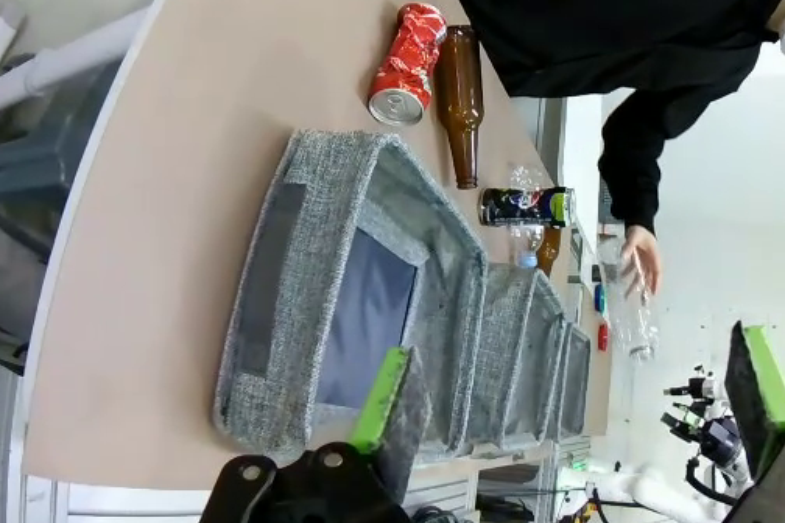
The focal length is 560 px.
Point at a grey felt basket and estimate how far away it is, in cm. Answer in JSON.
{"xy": [340, 184], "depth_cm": 35.4}
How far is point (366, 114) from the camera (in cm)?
51.6
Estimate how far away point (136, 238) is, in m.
0.277
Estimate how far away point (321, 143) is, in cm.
37.9
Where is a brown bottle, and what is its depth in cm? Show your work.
Location: (458, 70)
Edge pixels: (454, 27), (465, 189)
Size in the image = √((465 - 454)² + (189 - 27)²) = 162 px
Physical size ≈ 19.4 cm
Depth = focal length · physical size / size in the image = 560 · 19.4 / 162 = 67.1 cm
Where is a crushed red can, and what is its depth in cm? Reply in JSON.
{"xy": [402, 83], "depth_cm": 50.6}
